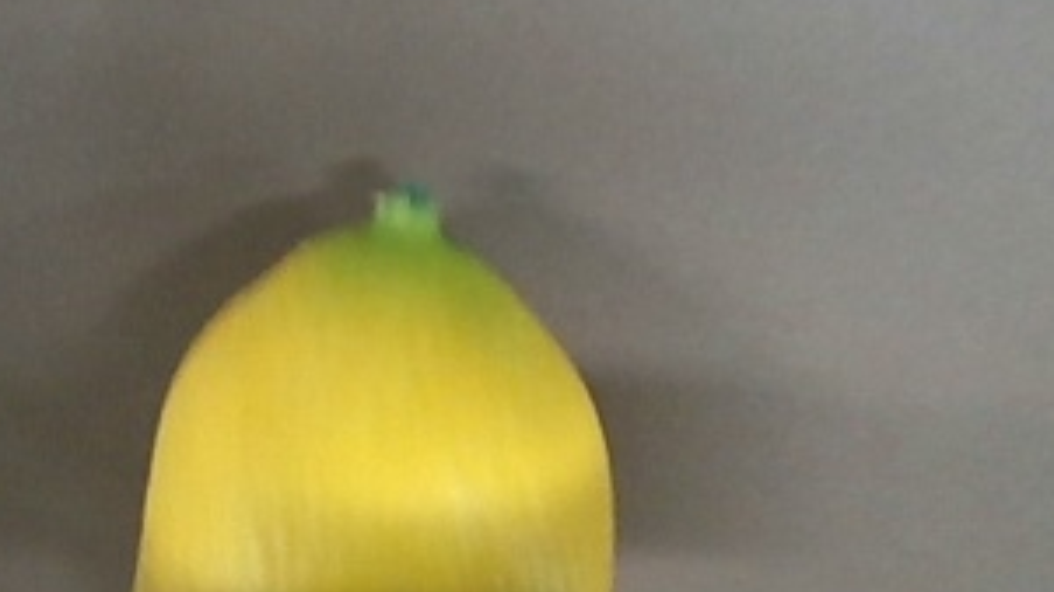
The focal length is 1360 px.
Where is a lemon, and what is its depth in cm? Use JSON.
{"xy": [379, 523], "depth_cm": 14.5}
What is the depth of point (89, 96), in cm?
18.5
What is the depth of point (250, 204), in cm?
18.8
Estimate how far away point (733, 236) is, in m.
0.18
